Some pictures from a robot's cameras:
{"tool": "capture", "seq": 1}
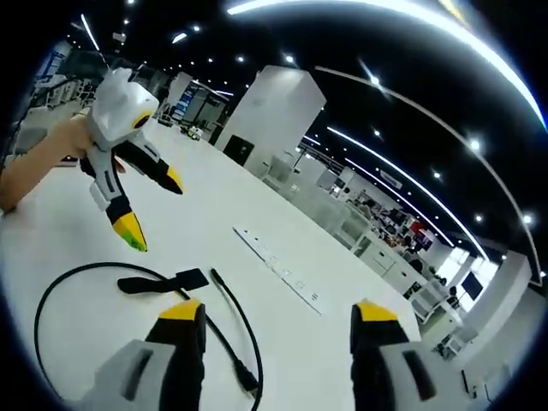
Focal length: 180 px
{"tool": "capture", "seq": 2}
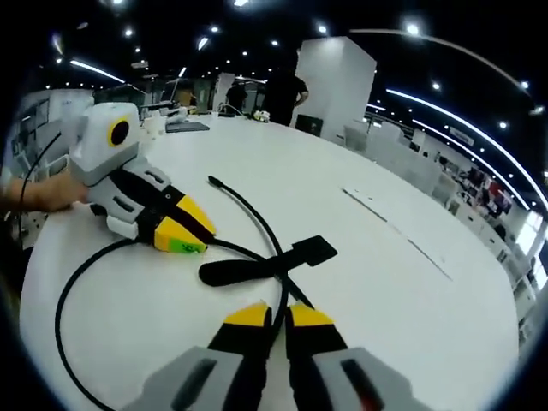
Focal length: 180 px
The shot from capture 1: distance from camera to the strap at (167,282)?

Close to 21.1 centimetres.

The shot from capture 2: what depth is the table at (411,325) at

Close to 12.0 centimetres.

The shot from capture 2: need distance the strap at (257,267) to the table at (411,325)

Straight line: 17.3 centimetres.

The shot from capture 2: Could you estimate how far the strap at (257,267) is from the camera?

Close to 15.2 centimetres.

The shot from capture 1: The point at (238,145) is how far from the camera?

Depth: 265.1 centimetres.

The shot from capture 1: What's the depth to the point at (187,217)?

The point at (187,217) sits about 37.7 centimetres away.

